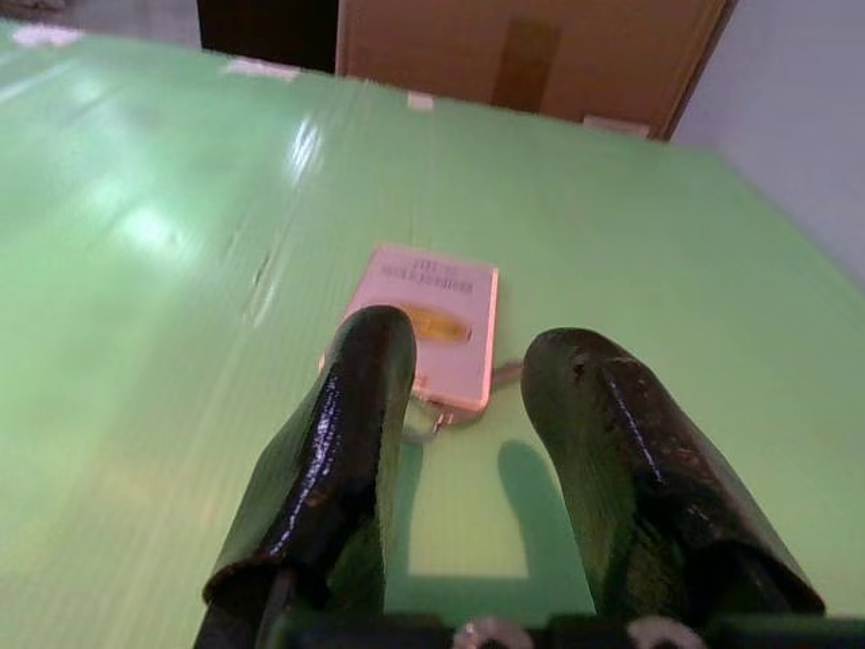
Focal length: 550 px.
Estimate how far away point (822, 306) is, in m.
0.305
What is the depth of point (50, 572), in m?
0.114
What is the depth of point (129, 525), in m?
0.126
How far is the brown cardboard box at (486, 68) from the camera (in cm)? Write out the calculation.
True span ≈ 35.4 cm
Edge pixels: (337, 68), (700, 68)
Apparent span = 700 − 337 = 363 px
Depth = focal length × true span / apparent span = 550 × 35.4 / 363 = 53.6 cm
